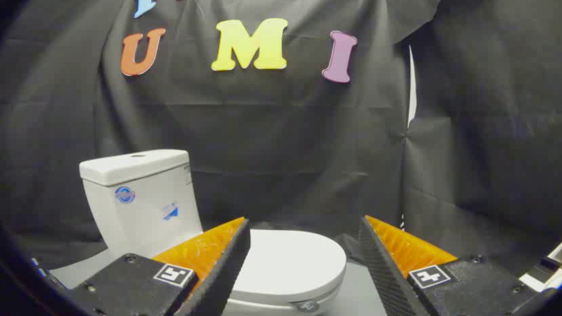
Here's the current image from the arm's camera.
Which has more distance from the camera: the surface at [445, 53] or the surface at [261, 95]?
the surface at [261, 95]
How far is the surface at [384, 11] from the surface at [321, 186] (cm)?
136.4 cm
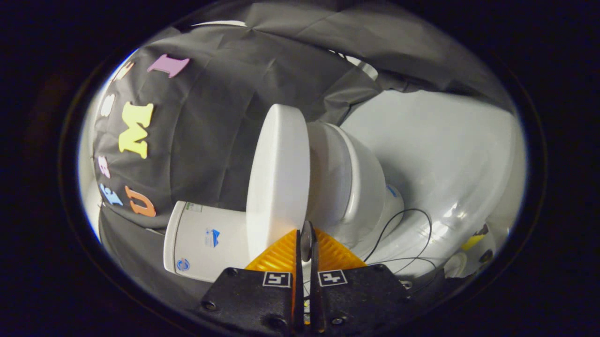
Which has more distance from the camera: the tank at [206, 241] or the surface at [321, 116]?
the surface at [321, 116]
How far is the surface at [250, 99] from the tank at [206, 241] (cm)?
92.2 cm
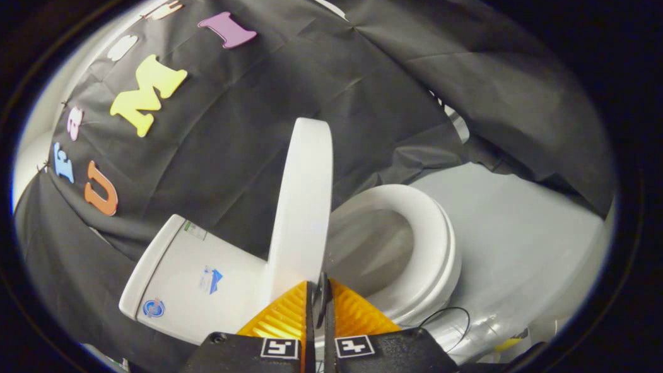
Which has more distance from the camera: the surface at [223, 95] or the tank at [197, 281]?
the surface at [223, 95]
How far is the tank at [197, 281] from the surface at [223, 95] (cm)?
87.1 cm
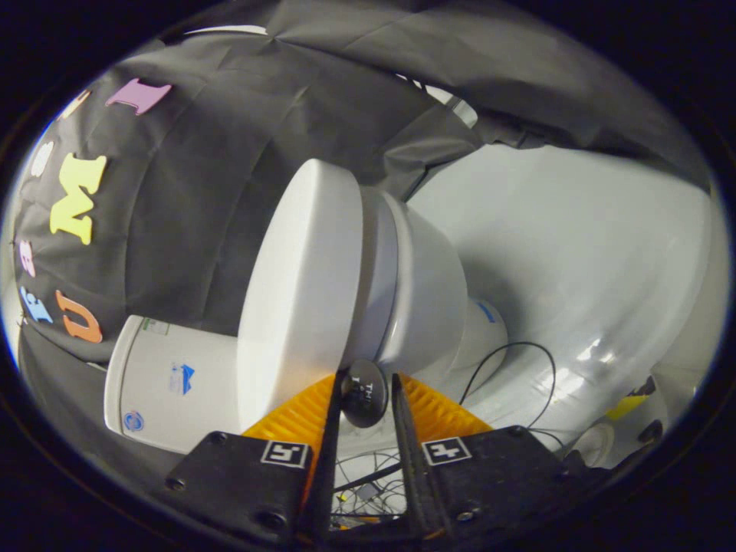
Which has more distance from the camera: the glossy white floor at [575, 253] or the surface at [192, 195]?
the surface at [192, 195]
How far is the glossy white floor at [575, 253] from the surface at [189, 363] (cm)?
82.0 cm
